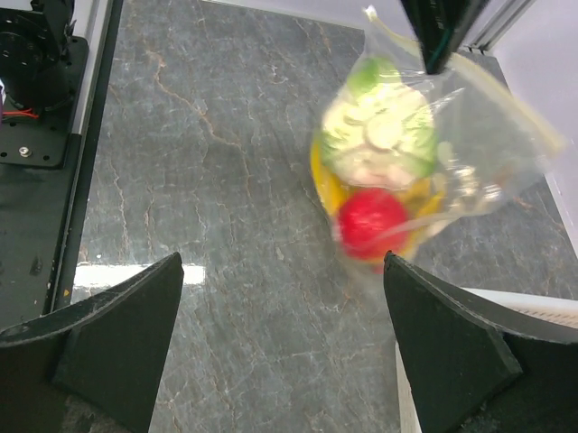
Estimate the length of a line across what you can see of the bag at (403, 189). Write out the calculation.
Real size ≈ 20.7 cm
Edges: (364, 262), (473, 63)
Size in the image = √((473 - 364)² + (262 - 63)²) = 227 px
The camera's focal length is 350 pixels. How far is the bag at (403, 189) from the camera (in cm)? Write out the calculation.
Depth = focal length × real size / size in the image = 350 × 20.7 / 227 = 31.9 cm
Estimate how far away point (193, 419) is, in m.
0.33
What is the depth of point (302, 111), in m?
0.52
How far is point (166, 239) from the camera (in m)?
0.40
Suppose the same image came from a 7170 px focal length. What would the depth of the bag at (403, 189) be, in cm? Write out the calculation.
Depth = focal length × real size / size in the image = 7170 × 20.7 / 227 = 653.8 cm
